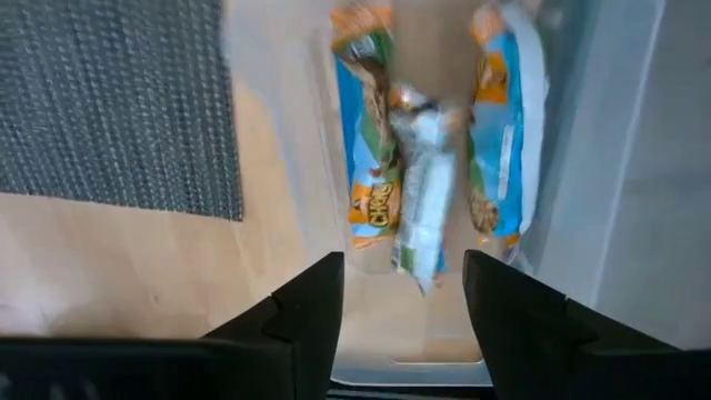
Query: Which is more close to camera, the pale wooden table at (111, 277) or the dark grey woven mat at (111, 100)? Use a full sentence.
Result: From the camera's viewpoint, the closer of the pale wooden table at (111, 277) and the dark grey woven mat at (111, 100) is the dark grey woven mat.
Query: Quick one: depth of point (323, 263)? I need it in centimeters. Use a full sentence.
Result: The estimated depth of point (323, 263) from the camera is 9.4 cm.
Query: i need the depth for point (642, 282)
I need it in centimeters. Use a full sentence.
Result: From where the picture was taken, point (642, 282) is about 24.2 cm away.
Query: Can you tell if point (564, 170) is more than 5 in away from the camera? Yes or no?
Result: yes
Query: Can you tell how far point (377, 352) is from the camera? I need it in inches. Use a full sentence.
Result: In camera coordinates, point (377, 352) has a depth of 11.8 in.
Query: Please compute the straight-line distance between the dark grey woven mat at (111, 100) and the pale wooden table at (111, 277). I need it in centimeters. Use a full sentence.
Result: The actual distance between the dark grey woven mat at (111, 100) and the pale wooden table at (111, 277) is close to 15.1 cm.
